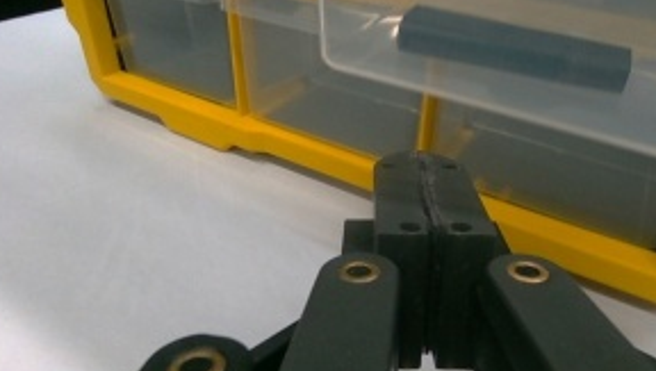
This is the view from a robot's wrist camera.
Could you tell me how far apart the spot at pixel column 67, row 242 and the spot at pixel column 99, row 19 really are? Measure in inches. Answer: Roughly 6.6 inches in a straight line.
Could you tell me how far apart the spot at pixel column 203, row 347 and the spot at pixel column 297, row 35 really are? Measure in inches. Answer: Roughly 8.5 inches in a straight line.
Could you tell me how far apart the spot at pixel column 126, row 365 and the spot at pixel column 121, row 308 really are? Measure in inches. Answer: Roughly 1.2 inches in a straight line.
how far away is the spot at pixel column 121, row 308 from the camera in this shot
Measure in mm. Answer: The depth is 220 millimeters.
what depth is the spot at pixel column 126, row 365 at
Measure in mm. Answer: It's 197 millimeters away.
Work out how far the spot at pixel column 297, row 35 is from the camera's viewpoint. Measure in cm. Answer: That's 25.6 centimeters.
